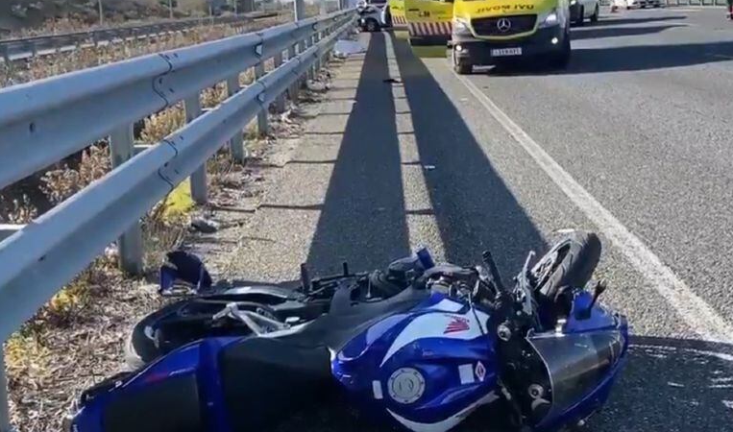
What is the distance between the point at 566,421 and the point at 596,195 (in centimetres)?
392

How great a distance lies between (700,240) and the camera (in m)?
5.62

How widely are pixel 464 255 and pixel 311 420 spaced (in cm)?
211

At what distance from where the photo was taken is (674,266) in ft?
16.9

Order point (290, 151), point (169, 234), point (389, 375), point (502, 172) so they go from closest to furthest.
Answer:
point (389, 375)
point (169, 234)
point (502, 172)
point (290, 151)

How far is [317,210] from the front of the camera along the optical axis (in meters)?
6.80

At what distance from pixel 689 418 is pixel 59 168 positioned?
6020 millimetres

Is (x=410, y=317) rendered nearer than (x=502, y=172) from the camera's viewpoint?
Yes

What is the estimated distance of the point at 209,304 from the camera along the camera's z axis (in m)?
3.85

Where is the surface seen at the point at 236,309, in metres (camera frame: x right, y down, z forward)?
(-0.44, 0.32, 3.68)

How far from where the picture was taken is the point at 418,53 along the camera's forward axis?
25.4m

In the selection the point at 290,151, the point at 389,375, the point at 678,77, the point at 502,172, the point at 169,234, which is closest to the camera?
the point at 389,375

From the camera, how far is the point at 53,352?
4.08 meters

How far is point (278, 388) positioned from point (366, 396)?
0.85 ft

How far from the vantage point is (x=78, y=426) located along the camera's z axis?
3.06m

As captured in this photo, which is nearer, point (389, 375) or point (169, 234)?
point (389, 375)

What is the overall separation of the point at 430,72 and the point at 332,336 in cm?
1709

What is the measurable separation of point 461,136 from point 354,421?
23.1ft

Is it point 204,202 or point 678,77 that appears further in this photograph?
point 678,77

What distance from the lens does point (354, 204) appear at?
6.91 metres

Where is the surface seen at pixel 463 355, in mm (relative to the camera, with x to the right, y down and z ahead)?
(281, 405, 3151)

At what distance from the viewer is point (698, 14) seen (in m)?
40.9

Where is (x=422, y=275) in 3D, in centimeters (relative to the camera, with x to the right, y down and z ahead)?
(19, 21, 379)
